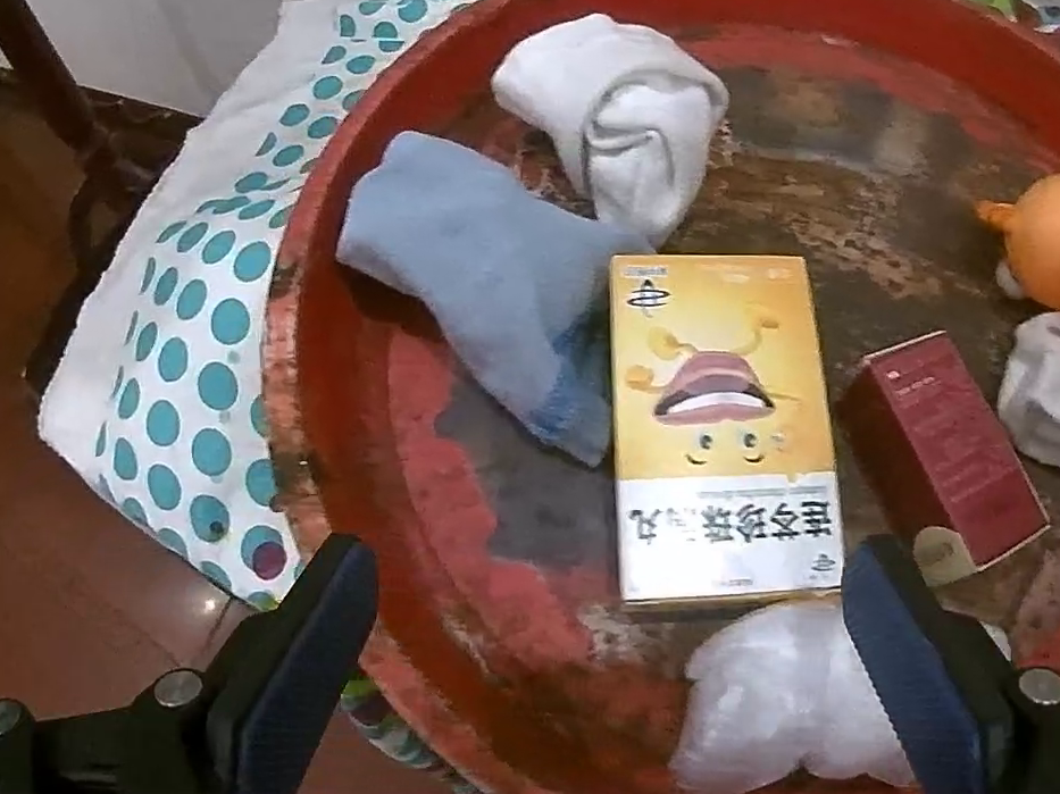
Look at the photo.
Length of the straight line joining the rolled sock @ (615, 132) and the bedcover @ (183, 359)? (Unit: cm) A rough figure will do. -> 28
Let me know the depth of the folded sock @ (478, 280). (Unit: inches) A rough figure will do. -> 7
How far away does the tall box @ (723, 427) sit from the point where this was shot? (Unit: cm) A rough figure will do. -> 16
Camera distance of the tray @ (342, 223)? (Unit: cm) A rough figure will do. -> 19
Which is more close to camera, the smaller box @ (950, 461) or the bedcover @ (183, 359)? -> smaller box
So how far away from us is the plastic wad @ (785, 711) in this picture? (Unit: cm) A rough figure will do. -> 13
